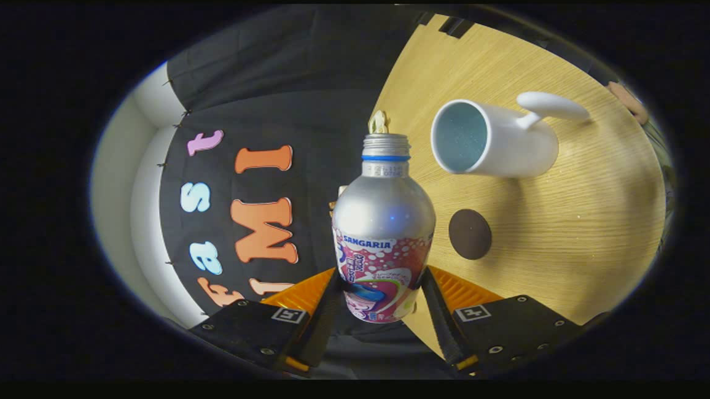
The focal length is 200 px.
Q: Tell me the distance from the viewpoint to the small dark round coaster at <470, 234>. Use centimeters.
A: The small dark round coaster at <470, 234> sits about 21.6 centimeters away.
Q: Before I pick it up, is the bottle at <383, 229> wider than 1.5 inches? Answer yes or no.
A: yes
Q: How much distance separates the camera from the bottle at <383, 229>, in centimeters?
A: 9.4 centimeters.
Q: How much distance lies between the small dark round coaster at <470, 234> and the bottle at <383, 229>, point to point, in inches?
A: The distance is about 6.5 inches.
